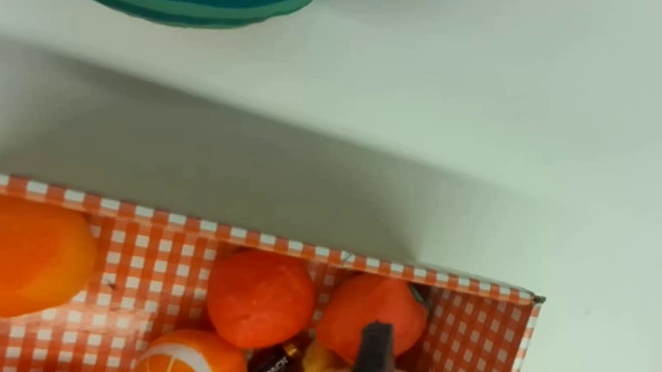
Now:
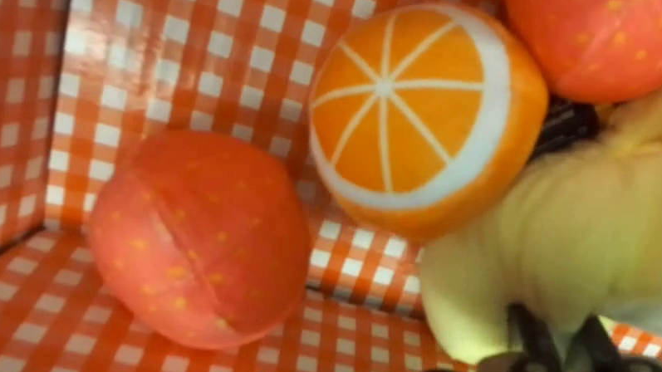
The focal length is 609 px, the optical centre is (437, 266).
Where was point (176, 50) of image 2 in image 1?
[18, 341]
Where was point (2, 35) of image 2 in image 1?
out of view
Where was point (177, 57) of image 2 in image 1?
[19, 344]
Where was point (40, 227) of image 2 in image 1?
out of view
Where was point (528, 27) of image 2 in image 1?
[209, 321]
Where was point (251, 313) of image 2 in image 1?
out of view
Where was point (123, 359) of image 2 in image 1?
out of view
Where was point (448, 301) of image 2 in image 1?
out of view
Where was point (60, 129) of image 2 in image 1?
out of view
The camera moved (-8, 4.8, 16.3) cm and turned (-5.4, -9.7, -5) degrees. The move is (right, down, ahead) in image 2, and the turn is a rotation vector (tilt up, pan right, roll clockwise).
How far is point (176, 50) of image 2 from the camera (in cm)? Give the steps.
Match in image 1: (18, 341)
Lens distortion: small
Corrected for the turn = (18, 341) rotated by (5.4, 9.7, 5) degrees = (155, 250)
Disparity in y = 250 − 50 = 200 px
Pixels from centre = 250 − 266 = -16 px
Depth = (focal length × move down − pixels from centre × move ahead) ÷ disparity = (609 × 4.8 − (-16) × 16.3) ÷ 200 = (2923.2 − (-260.8)) ÷ 200 = 3184 ÷ 200 = 15.9 cm
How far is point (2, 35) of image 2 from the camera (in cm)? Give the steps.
Match in image 1: out of view, so can't triangulate
Depth ≈ 12.9 cm
